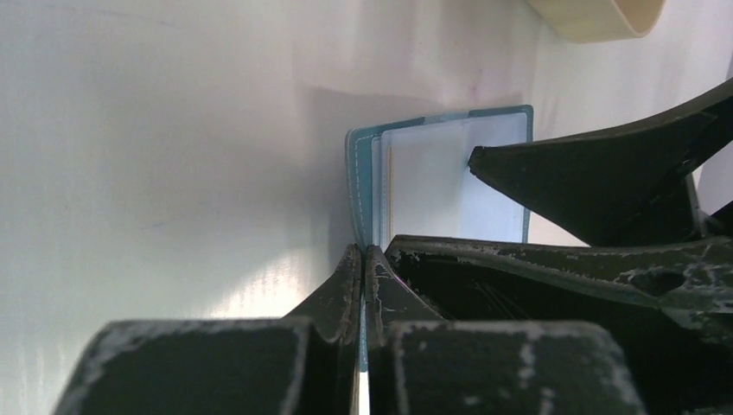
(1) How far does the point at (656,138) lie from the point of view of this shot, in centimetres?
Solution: 15.1 centimetres
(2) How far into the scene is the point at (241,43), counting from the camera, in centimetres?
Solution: 12.5 centimetres
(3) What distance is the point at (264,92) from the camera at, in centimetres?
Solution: 13.3 centimetres
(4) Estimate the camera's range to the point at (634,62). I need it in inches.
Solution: 12.8 inches
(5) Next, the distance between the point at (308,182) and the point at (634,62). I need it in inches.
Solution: 13.2 inches
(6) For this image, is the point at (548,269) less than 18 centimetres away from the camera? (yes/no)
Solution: Yes
